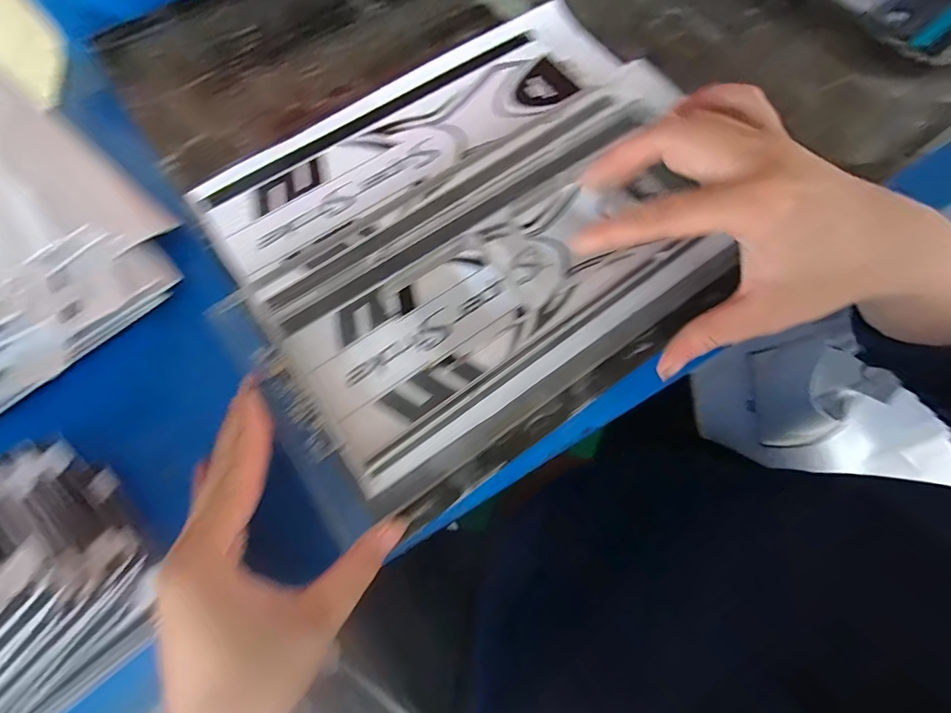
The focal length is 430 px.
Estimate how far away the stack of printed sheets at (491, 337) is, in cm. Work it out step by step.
Opposite edges: (303, 481), (736, 243)
Physical size ≈ 29.3 cm
Apparent size = √((736 − 303)² + (481 − 243)²) = 494 px
Distance = focal length × physical size / apparent size = 430 × 29.3 / 494 = 25.5 cm
